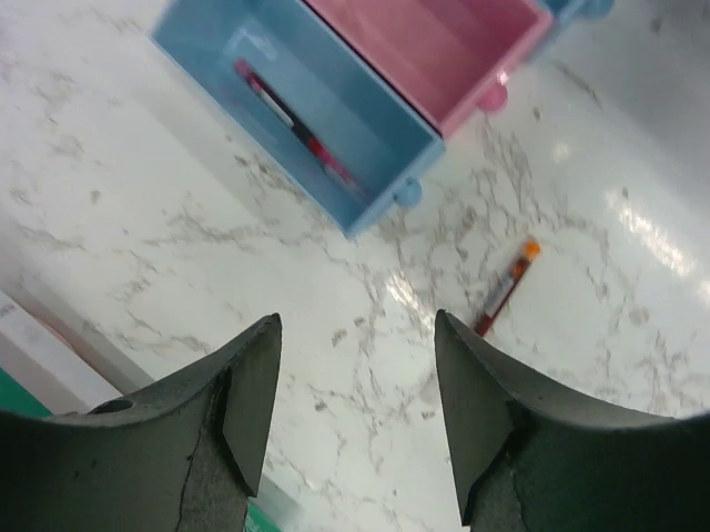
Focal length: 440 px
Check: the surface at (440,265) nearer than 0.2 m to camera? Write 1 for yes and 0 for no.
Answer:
0
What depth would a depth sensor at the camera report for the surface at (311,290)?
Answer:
Depth: 0.335 m.
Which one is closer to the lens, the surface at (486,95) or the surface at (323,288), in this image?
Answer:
The surface at (486,95), it seems.
